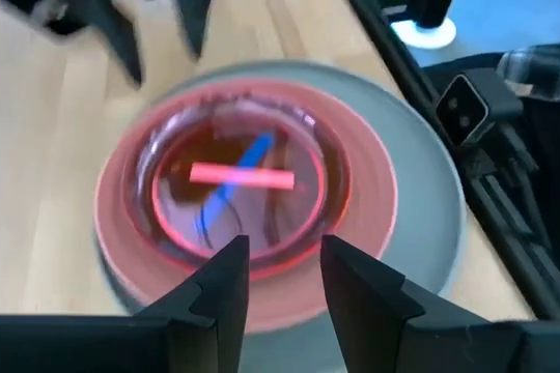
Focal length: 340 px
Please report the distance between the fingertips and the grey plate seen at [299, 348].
approx. 11.3 cm

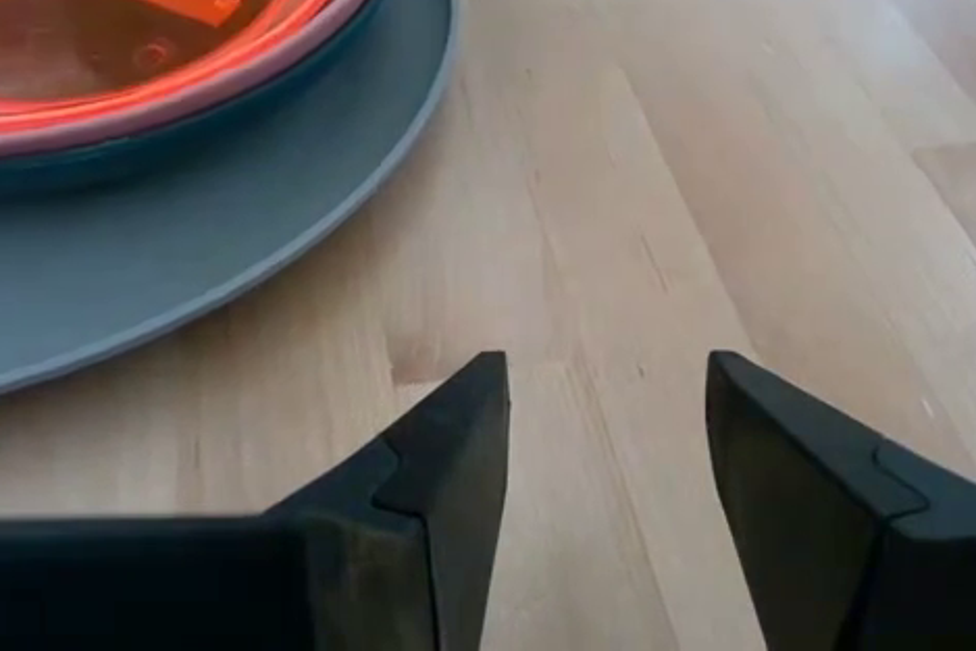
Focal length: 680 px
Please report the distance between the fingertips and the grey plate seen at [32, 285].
approx. 12.8 cm

